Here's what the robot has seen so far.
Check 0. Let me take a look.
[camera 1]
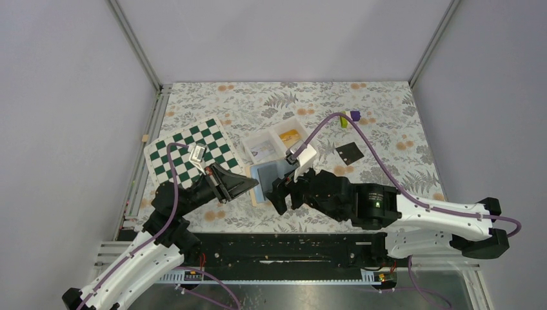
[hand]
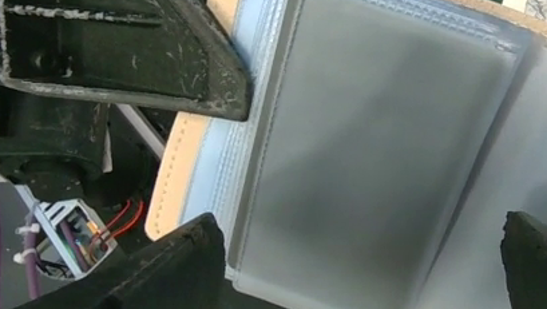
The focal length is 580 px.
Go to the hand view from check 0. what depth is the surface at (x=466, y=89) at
134 mm
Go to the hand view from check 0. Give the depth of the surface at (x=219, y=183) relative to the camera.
164 mm
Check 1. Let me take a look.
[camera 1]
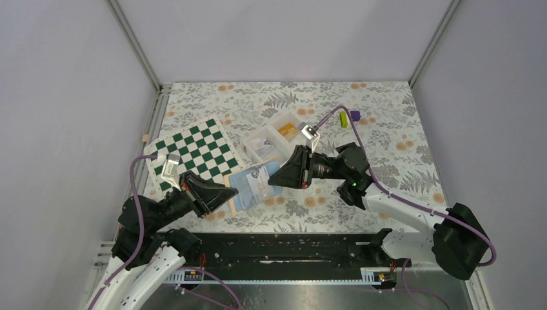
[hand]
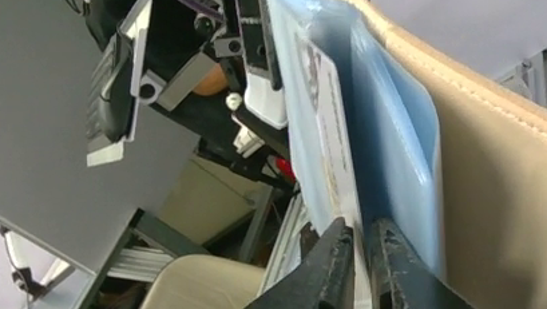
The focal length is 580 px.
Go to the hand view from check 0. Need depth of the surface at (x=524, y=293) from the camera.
122 mm
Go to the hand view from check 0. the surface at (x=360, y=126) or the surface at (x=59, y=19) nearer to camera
the surface at (x=360, y=126)
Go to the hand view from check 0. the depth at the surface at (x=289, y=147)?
152 mm
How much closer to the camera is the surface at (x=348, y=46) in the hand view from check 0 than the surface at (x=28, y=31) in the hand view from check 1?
2300 mm
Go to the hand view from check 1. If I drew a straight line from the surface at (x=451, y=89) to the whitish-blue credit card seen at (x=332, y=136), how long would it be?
35 mm
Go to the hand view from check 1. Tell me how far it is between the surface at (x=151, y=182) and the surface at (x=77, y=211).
318 mm
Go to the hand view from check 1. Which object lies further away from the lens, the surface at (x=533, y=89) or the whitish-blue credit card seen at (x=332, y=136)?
the surface at (x=533, y=89)
